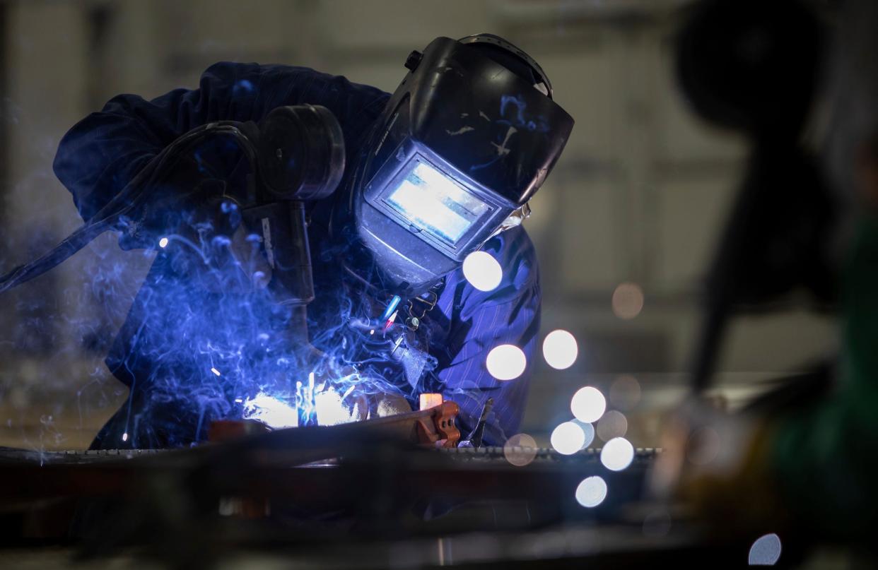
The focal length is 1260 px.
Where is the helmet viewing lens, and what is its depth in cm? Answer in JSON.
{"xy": [435, 203], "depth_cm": 143.0}
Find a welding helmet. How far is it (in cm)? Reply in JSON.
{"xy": [452, 159], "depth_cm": 137.1}
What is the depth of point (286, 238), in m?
1.32
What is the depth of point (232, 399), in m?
1.54
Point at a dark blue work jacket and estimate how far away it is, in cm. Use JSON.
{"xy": [247, 347], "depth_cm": 150.8}
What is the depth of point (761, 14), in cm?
88.6
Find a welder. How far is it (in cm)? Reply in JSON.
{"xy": [355, 238], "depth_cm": 150.4}
